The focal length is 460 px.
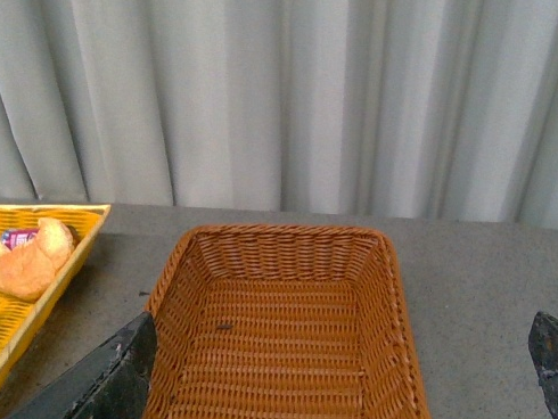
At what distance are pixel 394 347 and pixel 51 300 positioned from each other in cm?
35.8

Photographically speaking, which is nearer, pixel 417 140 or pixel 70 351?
pixel 70 351

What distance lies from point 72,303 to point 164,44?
357mm

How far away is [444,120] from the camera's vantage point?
0.65 metres

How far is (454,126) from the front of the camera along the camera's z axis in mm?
666

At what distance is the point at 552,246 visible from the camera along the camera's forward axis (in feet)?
2.04

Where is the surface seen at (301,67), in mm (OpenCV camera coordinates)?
(31, -194, 625)

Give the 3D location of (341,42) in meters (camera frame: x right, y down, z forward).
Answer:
(0.080, -0.215, 0.587)

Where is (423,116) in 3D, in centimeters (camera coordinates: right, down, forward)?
(20.0, -12.9, 62.6)

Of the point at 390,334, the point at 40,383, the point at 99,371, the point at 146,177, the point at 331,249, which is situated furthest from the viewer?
the point at 146,177

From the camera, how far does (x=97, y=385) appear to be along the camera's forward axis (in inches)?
3.03

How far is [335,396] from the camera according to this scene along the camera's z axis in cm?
39.4

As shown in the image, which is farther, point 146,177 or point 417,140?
point 146,177

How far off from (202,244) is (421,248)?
0.990 ft

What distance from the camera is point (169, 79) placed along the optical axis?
65.0cm

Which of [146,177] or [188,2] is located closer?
[188,2]

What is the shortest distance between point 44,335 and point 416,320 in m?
0.40

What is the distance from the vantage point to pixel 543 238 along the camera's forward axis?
2.107ft

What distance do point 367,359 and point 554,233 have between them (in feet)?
1.35

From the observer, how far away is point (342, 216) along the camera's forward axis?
2.327 feet

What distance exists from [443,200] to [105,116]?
52.9 centimetres

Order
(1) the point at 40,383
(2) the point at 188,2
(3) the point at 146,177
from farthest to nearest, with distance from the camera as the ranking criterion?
(3) the point at 146,177, (2) the point at 188,2, (1) the point at 40,383

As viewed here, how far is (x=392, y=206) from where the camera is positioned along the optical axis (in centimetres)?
71.7
